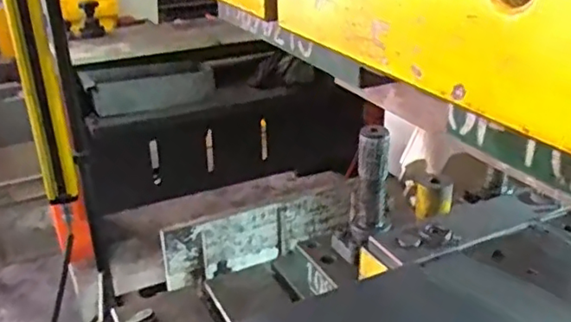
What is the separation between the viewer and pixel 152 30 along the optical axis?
137.9 centimetres

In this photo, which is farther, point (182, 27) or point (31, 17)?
point (182, 27)

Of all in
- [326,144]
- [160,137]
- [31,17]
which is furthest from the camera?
[326,144]

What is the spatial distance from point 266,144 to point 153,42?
14.21 inches

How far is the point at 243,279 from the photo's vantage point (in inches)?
49.82

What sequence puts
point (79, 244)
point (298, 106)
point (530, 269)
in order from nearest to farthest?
point (530, 269), point (79, 244), point (298, 106)

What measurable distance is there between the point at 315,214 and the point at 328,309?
25.37 inches

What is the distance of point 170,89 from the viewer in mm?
1263

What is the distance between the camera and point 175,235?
1.181 metres

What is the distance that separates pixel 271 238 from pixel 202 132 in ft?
0.982

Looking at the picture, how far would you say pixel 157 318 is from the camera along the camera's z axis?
43.07 inches

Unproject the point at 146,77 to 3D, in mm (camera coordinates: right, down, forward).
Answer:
(-283, -170, 1225)

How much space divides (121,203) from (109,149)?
153 millimetres

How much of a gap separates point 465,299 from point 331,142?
3.185 ft

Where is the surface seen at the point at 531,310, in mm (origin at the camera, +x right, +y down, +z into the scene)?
(259, 157, 632)

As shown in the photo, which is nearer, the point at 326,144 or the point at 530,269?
the point at 530,269

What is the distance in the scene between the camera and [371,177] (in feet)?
2.588

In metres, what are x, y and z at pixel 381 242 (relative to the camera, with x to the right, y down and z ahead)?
(0.116, 0.099, 0.725)

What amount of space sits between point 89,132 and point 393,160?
41.89 inches

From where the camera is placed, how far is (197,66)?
126.7 cm

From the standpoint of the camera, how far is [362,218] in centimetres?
82.9

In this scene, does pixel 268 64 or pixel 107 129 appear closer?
pixel 107 129

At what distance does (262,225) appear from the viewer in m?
1.252
